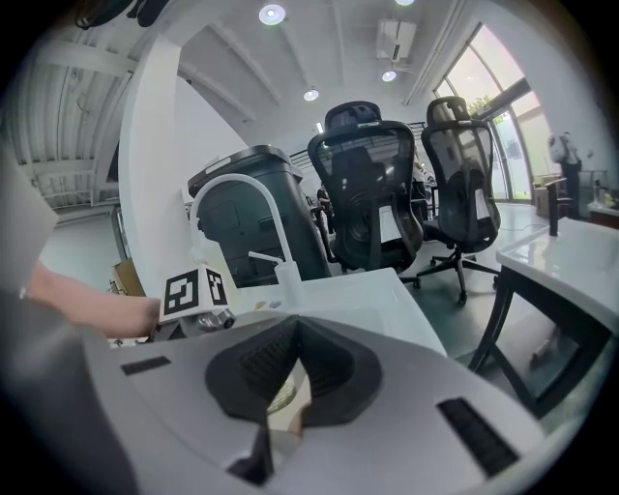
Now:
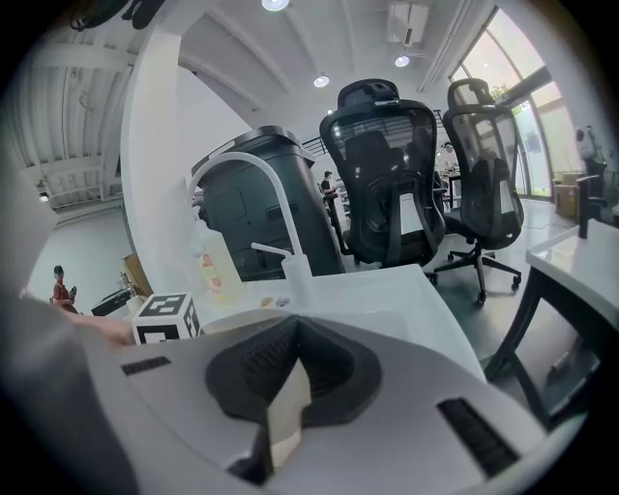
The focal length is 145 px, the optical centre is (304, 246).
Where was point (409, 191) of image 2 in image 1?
[388, 204]
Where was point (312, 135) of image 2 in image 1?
[301, 148]
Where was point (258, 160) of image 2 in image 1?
[254, 181]
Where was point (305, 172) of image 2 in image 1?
[294, 187]
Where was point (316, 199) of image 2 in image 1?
[304, 212]
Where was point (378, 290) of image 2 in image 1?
[358, 290]
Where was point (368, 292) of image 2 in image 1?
[349, 292]
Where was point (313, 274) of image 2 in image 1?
[302, 279]
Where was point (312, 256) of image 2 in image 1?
[301, 263]
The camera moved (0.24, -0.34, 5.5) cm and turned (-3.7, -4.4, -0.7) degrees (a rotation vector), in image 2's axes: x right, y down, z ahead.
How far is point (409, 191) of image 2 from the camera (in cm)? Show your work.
In image 1: (388, 204)
Lens distortion: too large to triangulate
Depth ≈ 48.8 cm
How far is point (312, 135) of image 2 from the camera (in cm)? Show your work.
In image 1: (301, 148)
Lens distortion: too large to triangulate
Depth ≈ 454.6 cm
